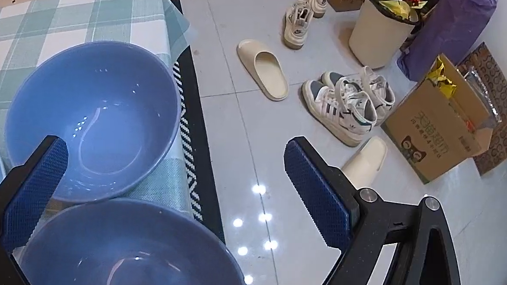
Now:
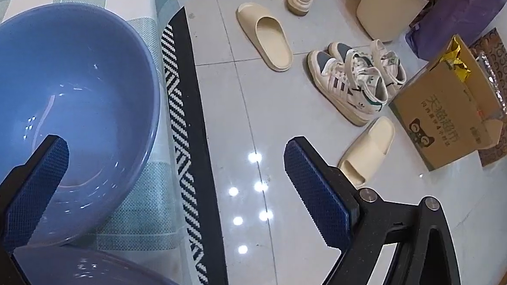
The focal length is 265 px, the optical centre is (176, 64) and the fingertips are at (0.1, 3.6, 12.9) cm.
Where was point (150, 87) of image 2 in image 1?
[173, 101]
